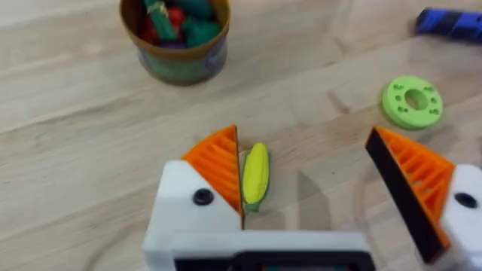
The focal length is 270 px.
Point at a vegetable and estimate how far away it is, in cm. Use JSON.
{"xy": [256, 175], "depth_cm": 36.6}
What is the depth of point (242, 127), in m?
0.427
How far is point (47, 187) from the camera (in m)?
0.367
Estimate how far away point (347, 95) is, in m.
0.473
